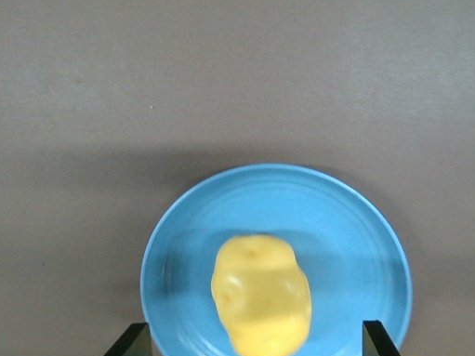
Question: How far does the TCP still need to travel forward to reach the level of the potato? Measure in mm.
Answer: Approximately 60 millimetres.

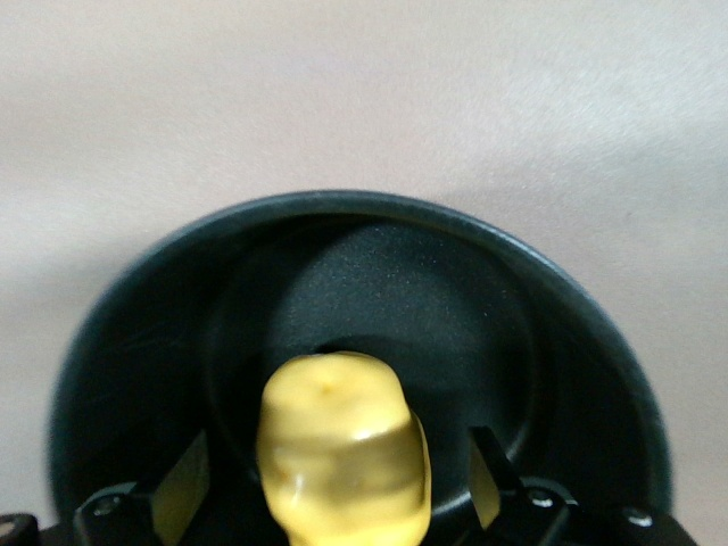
Question: How far does the TCP still need to travel forward to reach the level of the pot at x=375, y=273? Measure in mm.
Answer: Approximately 28 millimetres.

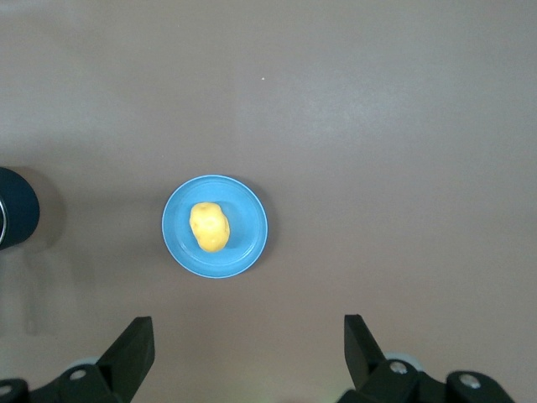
Question: How far does the TCP still need to travel forward to reach the level of the potato? Measure in mm.
Answer: Approximately 399 millimetres.

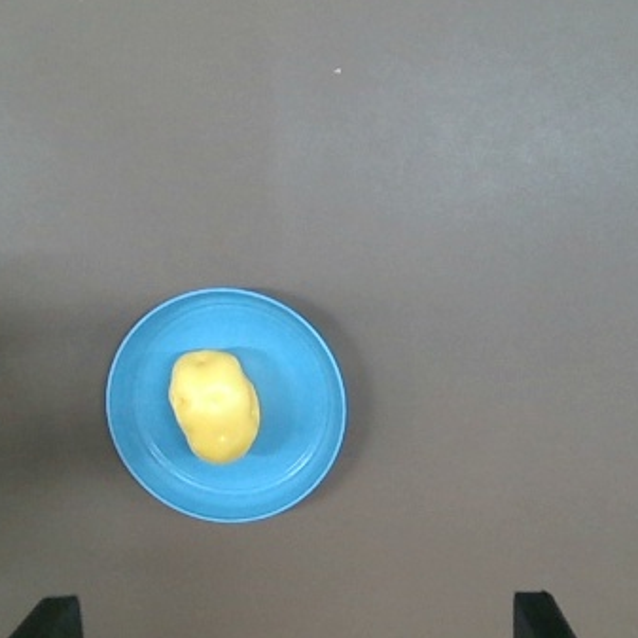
Question: How far does the TCP still need to travel forward to reach the level of the blue plate at x=305, y=432? Measure in mm.
Answer: Approximately 441 millimetres.

